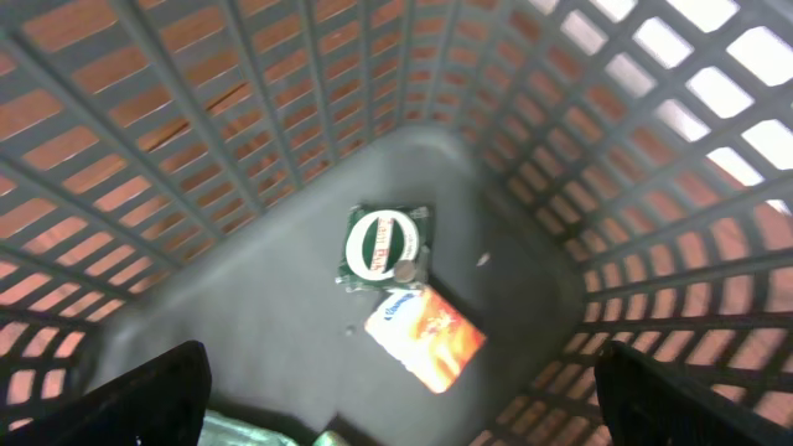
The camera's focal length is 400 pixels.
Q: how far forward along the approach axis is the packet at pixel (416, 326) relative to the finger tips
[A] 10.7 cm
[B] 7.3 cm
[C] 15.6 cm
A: [C]
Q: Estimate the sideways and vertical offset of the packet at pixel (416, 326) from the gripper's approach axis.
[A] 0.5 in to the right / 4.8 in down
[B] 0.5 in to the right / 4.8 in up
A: [A]
